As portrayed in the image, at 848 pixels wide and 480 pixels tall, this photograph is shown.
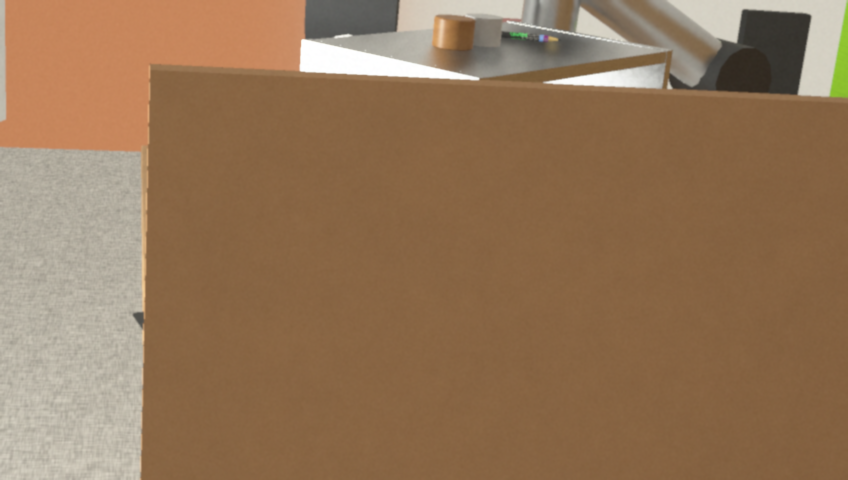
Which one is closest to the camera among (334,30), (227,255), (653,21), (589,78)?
(227,255)

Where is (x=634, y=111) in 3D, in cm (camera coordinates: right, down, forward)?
(13.4, -8.2, 80.8)

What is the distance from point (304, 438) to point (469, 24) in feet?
1.932

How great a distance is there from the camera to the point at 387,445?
0.845 meters

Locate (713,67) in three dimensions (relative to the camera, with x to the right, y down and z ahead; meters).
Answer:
(0.416, -0.248, 1.831)

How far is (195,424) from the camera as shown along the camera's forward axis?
812 mm

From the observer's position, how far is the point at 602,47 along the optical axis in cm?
140.7

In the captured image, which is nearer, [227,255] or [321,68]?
[227,255]

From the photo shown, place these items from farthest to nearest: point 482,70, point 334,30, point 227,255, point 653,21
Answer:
point 653,21 → point 334,30 → point 482,70 → point 227,255

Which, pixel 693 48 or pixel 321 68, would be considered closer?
pixel 321 68

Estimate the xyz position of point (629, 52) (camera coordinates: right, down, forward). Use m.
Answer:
(0.224, -0.204, 1.388)

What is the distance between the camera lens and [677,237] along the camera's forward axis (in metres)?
0.842

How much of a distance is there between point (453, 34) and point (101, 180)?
4.314 meters

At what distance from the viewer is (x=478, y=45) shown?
1335 millimetres

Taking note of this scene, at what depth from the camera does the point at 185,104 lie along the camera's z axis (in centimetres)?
74.8

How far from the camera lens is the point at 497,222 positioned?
2.665 feet

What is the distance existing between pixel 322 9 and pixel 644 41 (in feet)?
1.608

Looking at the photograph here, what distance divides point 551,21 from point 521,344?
39.27 inches

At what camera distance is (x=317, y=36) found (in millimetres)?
1632

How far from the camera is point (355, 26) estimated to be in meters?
1.615

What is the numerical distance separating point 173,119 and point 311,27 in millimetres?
892

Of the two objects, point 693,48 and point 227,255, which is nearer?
point 227,255

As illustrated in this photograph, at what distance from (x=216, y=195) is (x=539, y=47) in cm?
67.1
